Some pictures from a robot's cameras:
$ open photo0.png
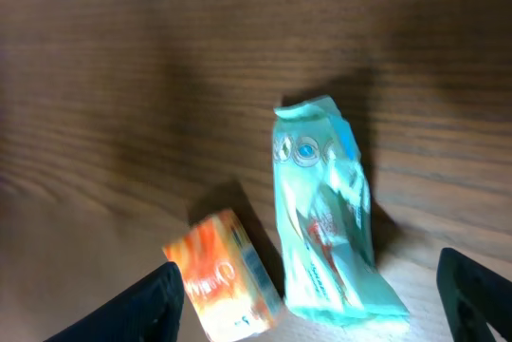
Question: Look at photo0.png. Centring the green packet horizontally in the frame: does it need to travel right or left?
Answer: left

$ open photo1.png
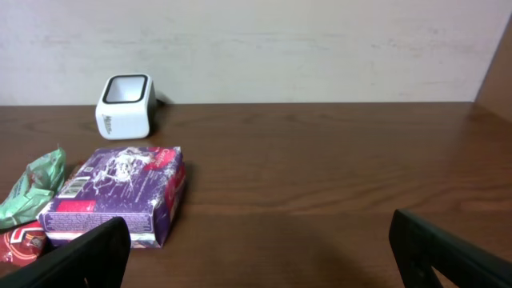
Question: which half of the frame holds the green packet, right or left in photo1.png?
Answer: left

